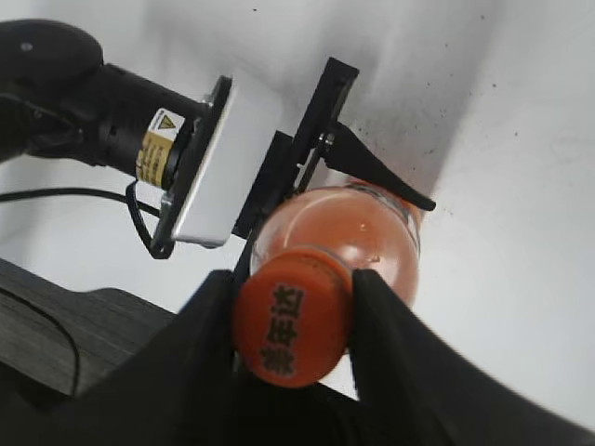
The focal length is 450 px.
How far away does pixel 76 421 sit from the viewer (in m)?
0.061

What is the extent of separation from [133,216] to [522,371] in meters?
0.301

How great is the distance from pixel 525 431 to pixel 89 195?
1.416 ft

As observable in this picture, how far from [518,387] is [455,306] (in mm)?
74

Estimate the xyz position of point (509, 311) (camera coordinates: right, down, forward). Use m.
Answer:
(0.149, 0.075, 0.328)

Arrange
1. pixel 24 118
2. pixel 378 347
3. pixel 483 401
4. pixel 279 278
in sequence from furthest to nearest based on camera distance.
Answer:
pixel 24 118, pixel 279 278, pixel 378 347, pixel 483 401

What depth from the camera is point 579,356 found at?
318 mm

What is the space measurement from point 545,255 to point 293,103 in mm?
210

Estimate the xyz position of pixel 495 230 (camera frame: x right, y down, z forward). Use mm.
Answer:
(137, 17, 322)

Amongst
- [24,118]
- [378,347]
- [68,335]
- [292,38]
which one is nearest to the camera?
[378,347]

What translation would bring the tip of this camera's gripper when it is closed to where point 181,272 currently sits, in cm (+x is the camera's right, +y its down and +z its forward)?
(-10.4, 3.4, 28.8)

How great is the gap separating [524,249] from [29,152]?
315 mm

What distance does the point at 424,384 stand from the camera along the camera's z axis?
7.0 centimetres

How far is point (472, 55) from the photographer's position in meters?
0.308

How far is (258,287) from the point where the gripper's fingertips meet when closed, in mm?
17

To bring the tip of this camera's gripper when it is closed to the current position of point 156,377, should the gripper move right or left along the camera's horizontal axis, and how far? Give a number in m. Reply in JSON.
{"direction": "left", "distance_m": 0.021}

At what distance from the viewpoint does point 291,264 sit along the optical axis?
0.110m

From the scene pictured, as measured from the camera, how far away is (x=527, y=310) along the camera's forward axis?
324mm

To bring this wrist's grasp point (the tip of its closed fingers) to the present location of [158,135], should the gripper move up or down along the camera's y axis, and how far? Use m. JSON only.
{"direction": "up", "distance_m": 0.063}

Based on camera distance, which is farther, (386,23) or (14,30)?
(386,23)

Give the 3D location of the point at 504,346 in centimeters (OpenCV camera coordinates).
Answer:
(14.8, 10.1, 33.3)

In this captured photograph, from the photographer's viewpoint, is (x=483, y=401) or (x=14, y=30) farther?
(x=14, y=30)

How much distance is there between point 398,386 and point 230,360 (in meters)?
0.045

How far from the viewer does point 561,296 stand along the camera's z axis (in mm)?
315

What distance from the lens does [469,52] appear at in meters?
0.308

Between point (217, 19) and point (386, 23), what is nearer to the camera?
point (386, 23)

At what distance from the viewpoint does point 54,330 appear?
1.536 metres
